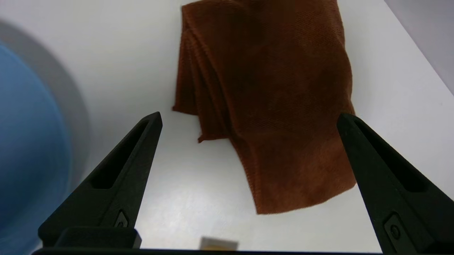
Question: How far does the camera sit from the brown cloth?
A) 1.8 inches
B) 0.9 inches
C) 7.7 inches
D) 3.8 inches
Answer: C

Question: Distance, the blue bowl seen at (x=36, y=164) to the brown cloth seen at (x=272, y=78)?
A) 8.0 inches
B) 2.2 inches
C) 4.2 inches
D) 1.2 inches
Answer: A

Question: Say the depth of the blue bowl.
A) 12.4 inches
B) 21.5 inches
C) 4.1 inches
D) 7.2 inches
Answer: D

